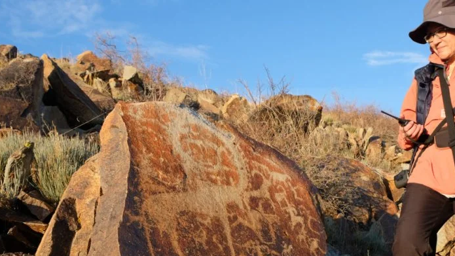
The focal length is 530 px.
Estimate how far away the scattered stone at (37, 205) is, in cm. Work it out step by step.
Edge pixels: (21, 191), (49, 217)
Actual size ~ 28.1 cm
Apparent size = sqrt((49 - 21)**2 + (217 - 191)**2) = 38 px
Depth = focal length * actual size / apparent size = 530 * 28.1 / 38 = 391.9 cm
